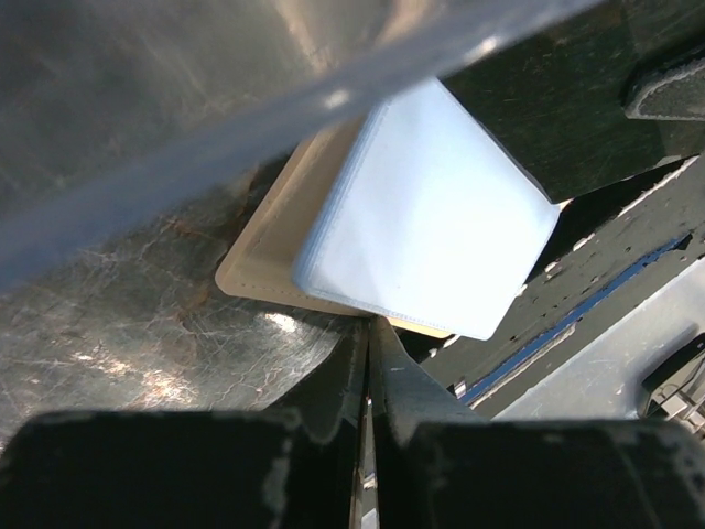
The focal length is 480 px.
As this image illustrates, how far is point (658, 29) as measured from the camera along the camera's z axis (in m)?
0.09

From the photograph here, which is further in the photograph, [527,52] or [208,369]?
[208,369]

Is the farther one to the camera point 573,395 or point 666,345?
point 666,345

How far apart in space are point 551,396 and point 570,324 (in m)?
0.10

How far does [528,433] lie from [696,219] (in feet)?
0.85

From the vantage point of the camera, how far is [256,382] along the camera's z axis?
0.14 metres

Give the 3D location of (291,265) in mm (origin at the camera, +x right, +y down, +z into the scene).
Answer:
(-14, 0, 108)

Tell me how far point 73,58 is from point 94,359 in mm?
65

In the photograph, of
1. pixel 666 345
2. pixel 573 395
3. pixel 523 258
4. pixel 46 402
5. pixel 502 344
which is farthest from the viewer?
pixel 666 345

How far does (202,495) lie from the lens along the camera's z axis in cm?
3.0

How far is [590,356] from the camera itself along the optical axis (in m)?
0.30

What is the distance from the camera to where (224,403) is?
0.14 m

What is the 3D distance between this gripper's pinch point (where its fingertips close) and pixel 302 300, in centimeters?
3.5

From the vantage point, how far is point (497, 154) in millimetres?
121

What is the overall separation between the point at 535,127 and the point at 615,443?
99mm

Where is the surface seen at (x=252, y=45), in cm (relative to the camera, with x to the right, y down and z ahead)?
(-1.6, -3.6, 7.9)

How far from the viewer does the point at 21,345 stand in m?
0.10

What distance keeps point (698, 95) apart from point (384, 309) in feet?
0.28

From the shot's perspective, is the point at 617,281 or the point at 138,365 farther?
the point at 617,281

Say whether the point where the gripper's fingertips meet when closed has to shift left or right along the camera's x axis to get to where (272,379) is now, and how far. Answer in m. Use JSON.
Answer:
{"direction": "left", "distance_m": 0.029}

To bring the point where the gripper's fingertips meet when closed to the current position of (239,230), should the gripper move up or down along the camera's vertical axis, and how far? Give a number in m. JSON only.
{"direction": "up", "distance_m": 0.026}

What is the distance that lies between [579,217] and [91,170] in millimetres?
171

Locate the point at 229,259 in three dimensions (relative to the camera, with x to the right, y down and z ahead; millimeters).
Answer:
(-26, -1, 104)

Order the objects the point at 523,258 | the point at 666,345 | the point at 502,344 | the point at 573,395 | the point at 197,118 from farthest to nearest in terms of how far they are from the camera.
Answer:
the point at 666,345
the point at 573,395
the point at 502,344
the point at 523,258
the point at 197,118

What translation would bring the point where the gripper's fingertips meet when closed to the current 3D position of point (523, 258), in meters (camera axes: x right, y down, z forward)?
(0.050, -0.021, 0.002)

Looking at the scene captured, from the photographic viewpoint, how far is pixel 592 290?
230 millimetres

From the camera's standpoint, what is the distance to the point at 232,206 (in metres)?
0.10
